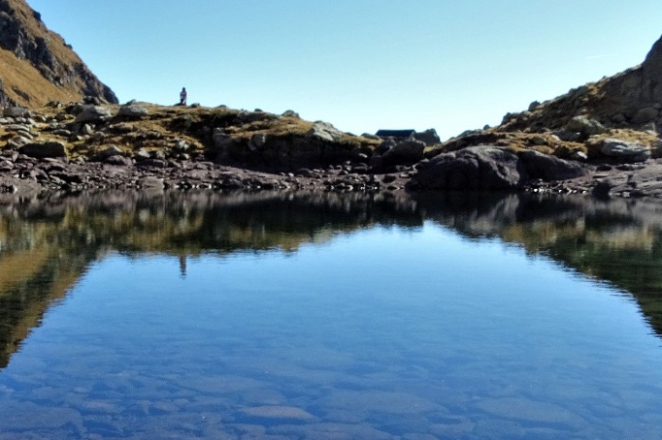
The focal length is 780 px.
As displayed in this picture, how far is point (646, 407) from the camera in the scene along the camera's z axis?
12798mm

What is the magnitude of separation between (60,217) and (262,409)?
111 feet

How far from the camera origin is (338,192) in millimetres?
74783

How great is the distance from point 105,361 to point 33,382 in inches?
67.9

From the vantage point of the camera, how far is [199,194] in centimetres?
6603

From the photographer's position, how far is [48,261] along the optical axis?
26710 millimetres

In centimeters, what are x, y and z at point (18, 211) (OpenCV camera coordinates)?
(-1850, -48, 4469)

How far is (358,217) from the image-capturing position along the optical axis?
4946 centimetres

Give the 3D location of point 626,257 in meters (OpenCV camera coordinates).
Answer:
(11.62, 1.49, 31.74)

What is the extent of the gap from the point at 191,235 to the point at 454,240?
12.5 meters

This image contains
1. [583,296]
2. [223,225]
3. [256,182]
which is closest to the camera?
[583,296]

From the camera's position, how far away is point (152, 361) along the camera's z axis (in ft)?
48.5

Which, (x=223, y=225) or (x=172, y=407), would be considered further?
(x=223, y=225)

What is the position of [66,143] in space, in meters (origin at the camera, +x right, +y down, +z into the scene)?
(-27.05, -7.77, 77.46)

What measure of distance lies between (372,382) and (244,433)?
3.43 meters

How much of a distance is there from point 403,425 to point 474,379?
2951 mm

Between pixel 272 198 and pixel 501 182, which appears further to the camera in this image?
pixel 501 182

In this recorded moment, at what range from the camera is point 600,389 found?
541 inches

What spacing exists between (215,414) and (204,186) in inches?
2496

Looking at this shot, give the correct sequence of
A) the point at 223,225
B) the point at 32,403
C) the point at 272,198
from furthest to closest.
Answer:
the point at 272,198
the point at 223,225
the point at 32,403

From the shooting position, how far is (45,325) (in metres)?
17.4

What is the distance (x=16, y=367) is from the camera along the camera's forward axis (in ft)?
45.3

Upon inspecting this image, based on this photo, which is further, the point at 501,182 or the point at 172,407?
the point at 501,182
